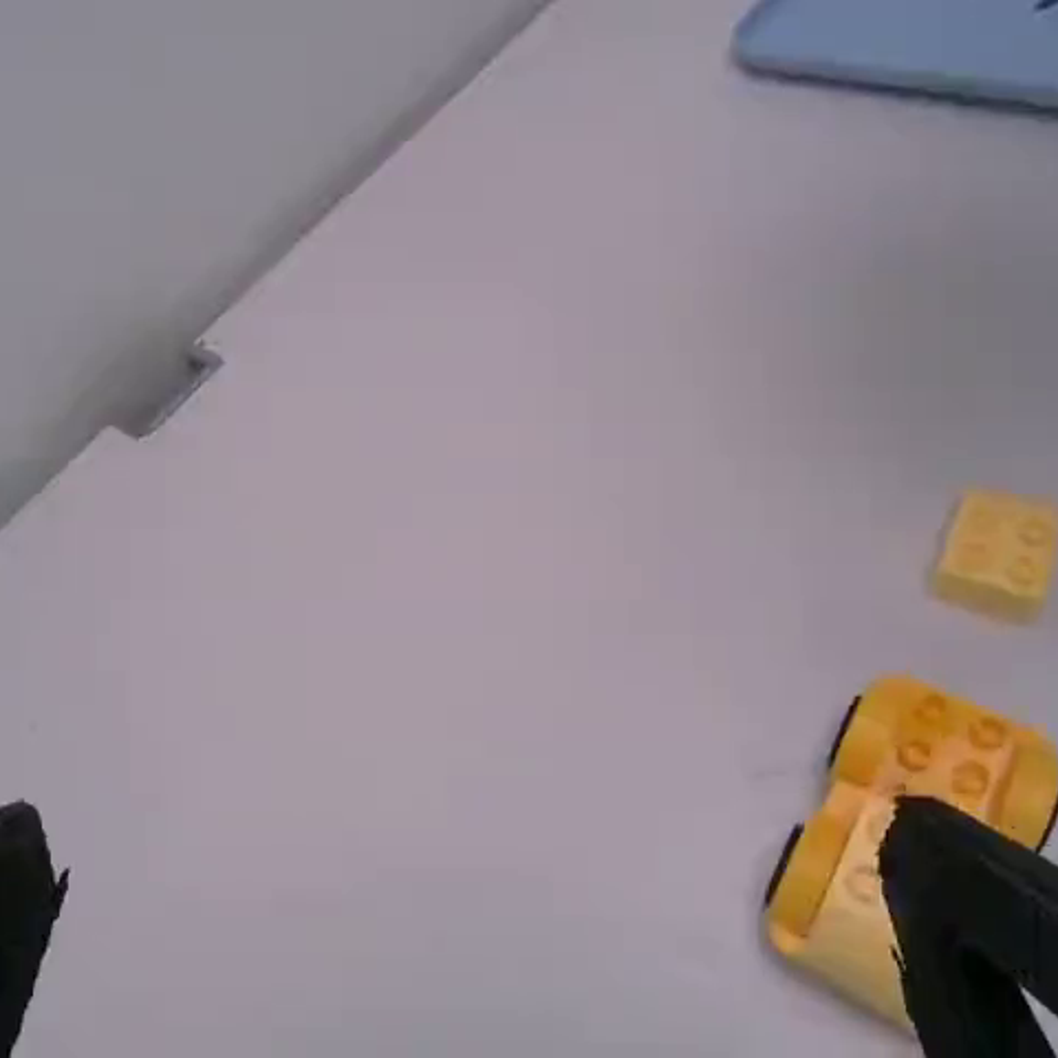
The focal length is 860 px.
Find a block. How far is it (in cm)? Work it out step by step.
Location: (999, 560)
Edge pixels: (980, 611), (1020, 496)
Span in pixels = √((1020 - 980)² + (611 - 496)²) = 122 px
Actual span ≈ 4.2 cm
Distance from the camera = focal length × actual span / span in pixels = 860 × 4.2 / 122 = 29.6 cm
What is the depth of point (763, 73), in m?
0.501
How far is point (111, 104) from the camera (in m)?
0.430
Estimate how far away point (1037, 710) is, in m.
0.276
